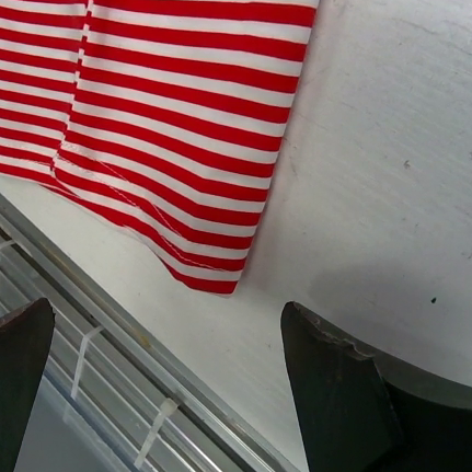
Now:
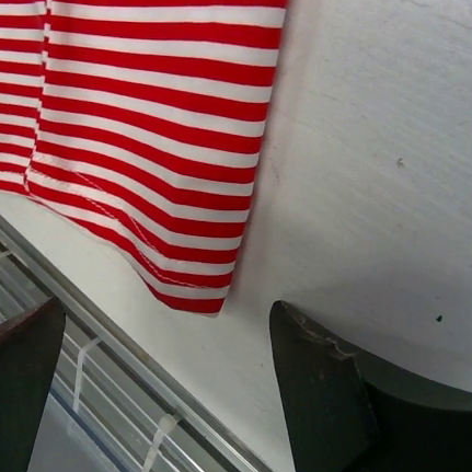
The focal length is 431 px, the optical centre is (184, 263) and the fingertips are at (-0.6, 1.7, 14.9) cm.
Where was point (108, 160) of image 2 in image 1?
[136, 153]
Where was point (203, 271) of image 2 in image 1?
[221, 254]
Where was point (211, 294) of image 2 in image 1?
[226, 276]
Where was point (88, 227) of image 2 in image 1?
[107, 214]
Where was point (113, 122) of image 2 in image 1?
[144, 118]
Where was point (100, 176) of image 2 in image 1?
[125, 167]
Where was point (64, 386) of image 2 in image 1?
[63, 374]
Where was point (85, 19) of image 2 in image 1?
[122, 22]
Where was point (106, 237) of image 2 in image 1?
[127, 223]
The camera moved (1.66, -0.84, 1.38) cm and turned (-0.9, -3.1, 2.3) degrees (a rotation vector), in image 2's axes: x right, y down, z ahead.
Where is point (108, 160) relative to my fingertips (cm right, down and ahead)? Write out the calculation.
Same point in image 1: (136, 153)
Lens distortion: small
Corrected for the turn = (136, 153) rotated by (0.9, 3.1, -2.3) degrees = (155, 148)
Disparity in x = 155 − 108 = 47 px
Pixels from centre = 155 − 184 = -29 px
Depth = (focal length × move right − pixels from centre × move ahead) ÷ disparity = (431 × 1.66 − (-29) × 1.38) ÷ 47 = (715.46 − (-40.02)) ÷ 47 = 755.48 ÷ 47 = 16.1 cm
Right of the camera = (x − centre x) × depth ÷ focal length = (108 − 184) × 16.1 ÷ 431 = -2.8 cm
Down from the camera = (y − centre y) × depth ÷ focal length = (160 − 263) × 16.1 ÷ 431 = -3.8 cm
From the fingertips = (right, down, depth) − fingertips = (-2.8, -3.8, 16.1) − (-0.6, 1.7, 14.9) = (-2.2, -5.5, 1.2) cm
Between the fingers? no
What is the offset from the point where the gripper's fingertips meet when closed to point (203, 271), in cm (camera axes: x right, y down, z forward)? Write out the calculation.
Same point in image 1: (221, 254)
Lens distortion: small
Corrected for the turn = (221, 254) rotated by (0.9, 3.1, -2.3) degrees = (244, 245)
Disparity in x = 244 − 203 = 41 px
Pixels from centre = 244 − 184 = 60 px
Depth = (focal length × move right − pixels from centre × move ahead) ÷ disparity = (431 × 1.66 − 60 × 1.38) ÷ 41 = (715.46 − 82.8) ÷ 41 = 632.66 ÷ 41 = 15.4 cm
Right of the camera = (x − centre x) × depth ÷ focal length = (203 − 184) × 15.4 ÷ 431 = 0.7 cm
Down from the camera = (y − centre y) × depth ÷ focal length = (271 − 263) × 15.4 ÷ 431 = 0.3 cm
From the fingertips = (right, down, depth) − fingertips = (0.7, 0.3, 15.4) − (-0.6, 1.7, 14.9) = (1.3, -1.4, 0.5) cm
Between the fingers? maybe
